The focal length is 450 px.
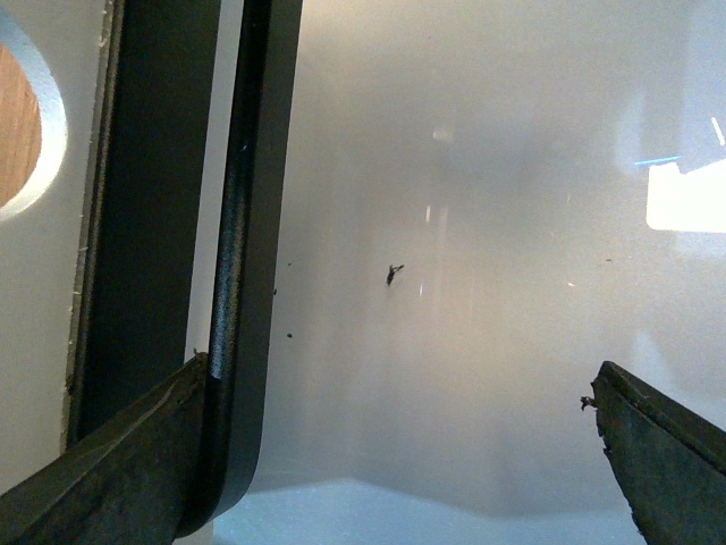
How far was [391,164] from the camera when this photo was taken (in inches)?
10.38

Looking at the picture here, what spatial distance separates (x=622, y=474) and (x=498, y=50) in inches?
8.90

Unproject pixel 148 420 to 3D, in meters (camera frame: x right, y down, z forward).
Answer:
(-0.036, 0.024, 0.075)

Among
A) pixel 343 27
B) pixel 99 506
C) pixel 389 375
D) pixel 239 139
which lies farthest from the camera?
pixel 343 27

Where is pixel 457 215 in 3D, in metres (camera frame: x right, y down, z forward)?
(0.052, -0.034, 0.246)

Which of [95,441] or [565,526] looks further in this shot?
[565,526]

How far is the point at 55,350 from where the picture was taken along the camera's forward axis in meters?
0.09

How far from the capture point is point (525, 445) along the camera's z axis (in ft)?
0.73

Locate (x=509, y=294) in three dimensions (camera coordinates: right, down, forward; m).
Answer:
(0.076, 0.008, 0.232)

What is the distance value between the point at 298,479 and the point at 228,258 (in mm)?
226

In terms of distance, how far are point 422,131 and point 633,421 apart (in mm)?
206

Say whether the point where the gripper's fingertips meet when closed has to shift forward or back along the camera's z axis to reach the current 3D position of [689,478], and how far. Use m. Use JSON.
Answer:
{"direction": "back", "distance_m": 0.028}

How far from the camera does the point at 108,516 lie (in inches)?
2.52

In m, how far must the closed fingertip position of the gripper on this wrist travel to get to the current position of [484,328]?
0.14

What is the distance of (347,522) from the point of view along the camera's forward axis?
25.8 cm

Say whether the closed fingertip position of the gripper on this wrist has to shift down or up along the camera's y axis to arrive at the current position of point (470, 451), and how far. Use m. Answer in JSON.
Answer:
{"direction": "down", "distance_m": 0.068}

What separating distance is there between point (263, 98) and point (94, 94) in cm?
3.2

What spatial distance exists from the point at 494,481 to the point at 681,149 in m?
0.18

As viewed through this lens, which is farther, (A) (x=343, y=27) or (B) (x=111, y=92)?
(A) (x=343, y=27)

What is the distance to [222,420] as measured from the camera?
0.09 metres

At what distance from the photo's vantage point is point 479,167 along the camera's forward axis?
0.798 ft

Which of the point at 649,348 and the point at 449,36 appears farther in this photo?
the point at 449,36

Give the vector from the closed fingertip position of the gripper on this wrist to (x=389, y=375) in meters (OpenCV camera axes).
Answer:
(0.006, 0.033, 0.153)

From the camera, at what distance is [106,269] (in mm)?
88

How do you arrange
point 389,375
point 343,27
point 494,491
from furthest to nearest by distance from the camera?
point 343,27 → point 389,375 → point 494,491

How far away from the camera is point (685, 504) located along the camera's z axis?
0.245 feet
